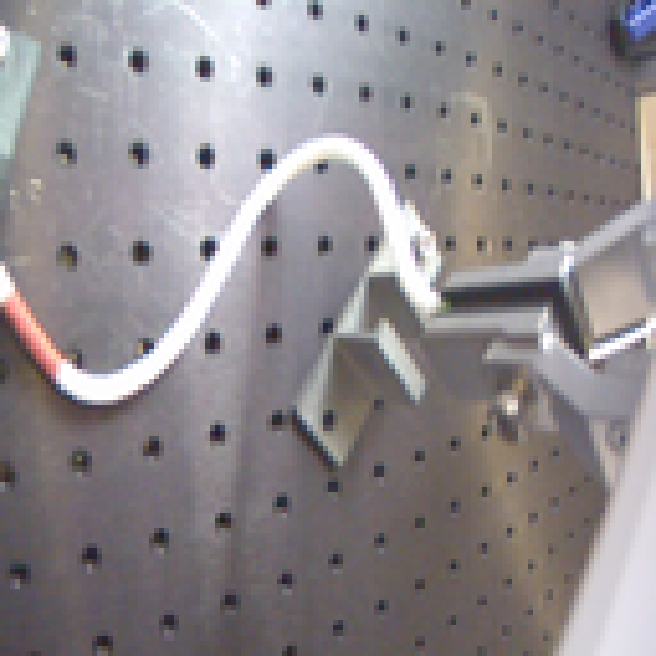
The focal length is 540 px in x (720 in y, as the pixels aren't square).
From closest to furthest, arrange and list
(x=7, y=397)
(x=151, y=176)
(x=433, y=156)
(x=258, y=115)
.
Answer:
(x=7, y=397)
(x=151, y=176)
(x=258, y=115)
(x=433, y=156)

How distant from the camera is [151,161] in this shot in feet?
0.566

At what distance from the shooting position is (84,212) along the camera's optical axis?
160 millimetres

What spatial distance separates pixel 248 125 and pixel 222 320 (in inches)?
2.18

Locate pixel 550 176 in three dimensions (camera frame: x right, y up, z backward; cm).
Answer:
(13.7, 7.4, -31.6)

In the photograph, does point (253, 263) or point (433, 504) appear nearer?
point (253, 263)

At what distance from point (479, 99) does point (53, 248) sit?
21.8 cm

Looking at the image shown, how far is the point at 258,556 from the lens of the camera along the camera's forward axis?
0.201 metres

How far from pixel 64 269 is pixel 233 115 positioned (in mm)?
74

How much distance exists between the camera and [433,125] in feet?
0.826

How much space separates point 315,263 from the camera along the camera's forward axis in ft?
0.701

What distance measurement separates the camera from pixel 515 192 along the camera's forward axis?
0.960 ft

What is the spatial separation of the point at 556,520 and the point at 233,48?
0.291 m

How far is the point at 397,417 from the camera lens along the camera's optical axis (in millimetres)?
241

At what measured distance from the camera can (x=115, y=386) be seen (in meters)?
0.163

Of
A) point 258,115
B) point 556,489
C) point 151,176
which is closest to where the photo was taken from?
point 151,176

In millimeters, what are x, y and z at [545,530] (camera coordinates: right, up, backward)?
(138, -97, -323)

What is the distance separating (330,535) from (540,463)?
0.525ft

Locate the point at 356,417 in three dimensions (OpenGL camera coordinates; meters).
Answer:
(0.010, -0.027, -0.223)

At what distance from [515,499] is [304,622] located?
147mm

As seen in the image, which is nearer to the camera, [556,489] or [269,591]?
[269,591]

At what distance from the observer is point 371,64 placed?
22.8cm

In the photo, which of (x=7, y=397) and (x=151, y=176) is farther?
(x=151, y=176)
